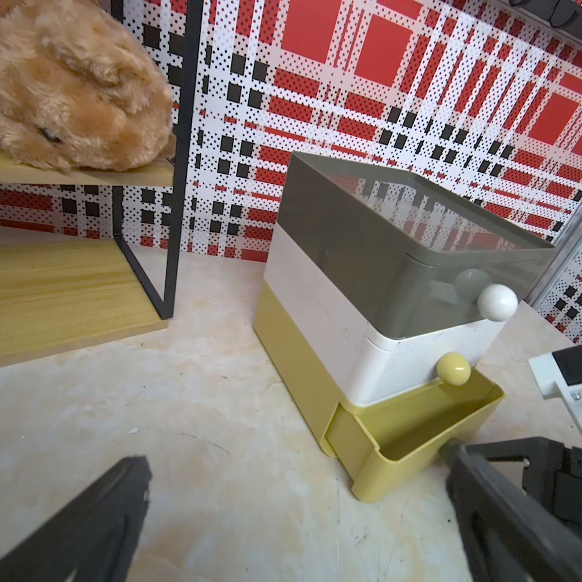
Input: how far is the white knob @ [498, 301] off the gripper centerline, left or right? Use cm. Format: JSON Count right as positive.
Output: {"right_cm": 16}
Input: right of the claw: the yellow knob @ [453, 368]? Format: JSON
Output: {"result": true}
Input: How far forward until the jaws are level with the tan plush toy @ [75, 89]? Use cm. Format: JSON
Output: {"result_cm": 17}
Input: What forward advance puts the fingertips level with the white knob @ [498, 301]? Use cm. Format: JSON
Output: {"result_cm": 16}
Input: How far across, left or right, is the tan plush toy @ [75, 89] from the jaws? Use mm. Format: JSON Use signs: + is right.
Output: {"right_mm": -139}
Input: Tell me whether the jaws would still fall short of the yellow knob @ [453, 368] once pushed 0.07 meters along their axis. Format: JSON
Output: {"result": true}
